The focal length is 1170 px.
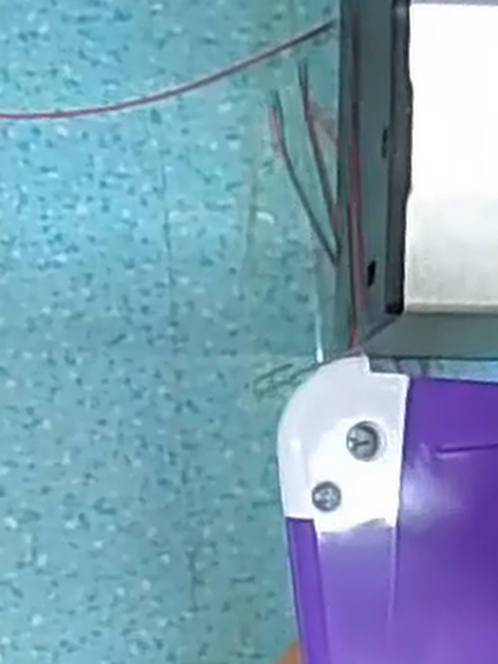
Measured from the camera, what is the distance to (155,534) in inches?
10.76

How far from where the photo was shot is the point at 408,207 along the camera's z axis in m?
0.20

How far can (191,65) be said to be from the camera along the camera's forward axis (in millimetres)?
285

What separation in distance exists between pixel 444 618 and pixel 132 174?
0.448 feet

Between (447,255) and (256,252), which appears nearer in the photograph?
(447,255)

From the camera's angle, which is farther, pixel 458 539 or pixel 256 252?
pixel 256 252

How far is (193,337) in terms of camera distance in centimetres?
27.9

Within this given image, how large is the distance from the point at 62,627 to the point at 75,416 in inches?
1.98

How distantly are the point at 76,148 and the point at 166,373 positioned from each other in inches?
2.24

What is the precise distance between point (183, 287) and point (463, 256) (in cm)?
9.4

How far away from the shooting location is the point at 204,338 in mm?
279

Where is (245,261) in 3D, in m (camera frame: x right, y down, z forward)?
(-0.001, -0.016, 0.281)

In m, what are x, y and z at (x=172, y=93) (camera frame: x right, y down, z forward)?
(-0.018, -0.055, 0.285)

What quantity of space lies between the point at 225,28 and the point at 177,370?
8.1 cm

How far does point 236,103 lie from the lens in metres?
0.28

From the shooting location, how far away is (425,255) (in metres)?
0.20

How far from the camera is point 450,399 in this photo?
0.650 feet

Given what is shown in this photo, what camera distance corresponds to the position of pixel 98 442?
0.902 ft

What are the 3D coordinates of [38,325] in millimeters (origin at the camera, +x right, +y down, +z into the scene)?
(-50, -1, 278)
